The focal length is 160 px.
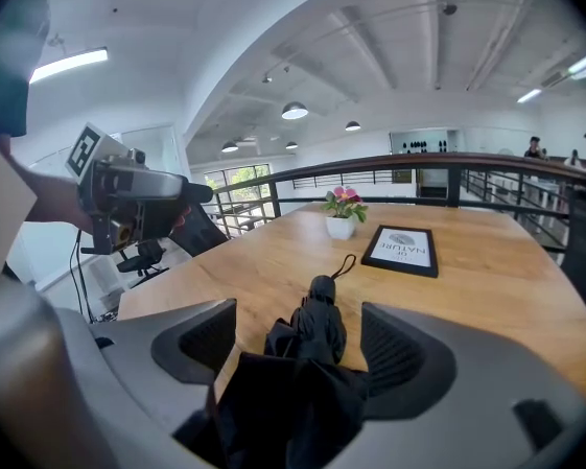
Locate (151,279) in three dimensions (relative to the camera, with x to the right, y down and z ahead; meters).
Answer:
(-0.441, 0.144, 0.394)

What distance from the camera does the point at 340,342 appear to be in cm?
14.8

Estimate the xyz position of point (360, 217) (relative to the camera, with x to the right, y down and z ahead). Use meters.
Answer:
(0.172, -0.042, 0.379)

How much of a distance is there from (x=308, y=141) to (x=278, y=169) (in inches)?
69.48

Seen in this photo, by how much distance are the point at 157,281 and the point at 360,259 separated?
0.562 meters

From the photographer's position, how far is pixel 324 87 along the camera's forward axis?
3494 millimetres

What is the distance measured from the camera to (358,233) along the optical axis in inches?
17.92

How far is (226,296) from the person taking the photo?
30.0cm

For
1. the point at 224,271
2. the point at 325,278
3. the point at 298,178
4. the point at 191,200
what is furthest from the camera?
the point at 298,178

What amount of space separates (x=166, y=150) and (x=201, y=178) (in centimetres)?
225.2

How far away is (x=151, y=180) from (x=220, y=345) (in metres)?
0.148

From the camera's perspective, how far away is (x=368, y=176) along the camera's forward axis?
5.263 meters

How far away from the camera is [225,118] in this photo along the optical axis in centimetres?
426.8

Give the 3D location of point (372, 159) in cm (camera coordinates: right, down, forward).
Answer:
(42.0, -39.6, 73.2)

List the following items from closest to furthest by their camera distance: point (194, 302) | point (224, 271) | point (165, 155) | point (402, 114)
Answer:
point (194, 302)
point (224, 271)
point (165, 155)
point (402, 114)

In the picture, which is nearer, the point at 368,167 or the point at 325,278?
the point at 325,278

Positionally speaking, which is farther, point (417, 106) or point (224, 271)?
point (417, 106)

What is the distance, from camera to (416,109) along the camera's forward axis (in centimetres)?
332.7

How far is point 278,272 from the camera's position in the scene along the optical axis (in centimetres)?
35.5

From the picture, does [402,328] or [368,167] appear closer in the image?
[402,328]

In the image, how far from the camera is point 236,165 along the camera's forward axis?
5333 mm

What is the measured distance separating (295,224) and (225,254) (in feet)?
0.974

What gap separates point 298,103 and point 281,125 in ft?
11.803
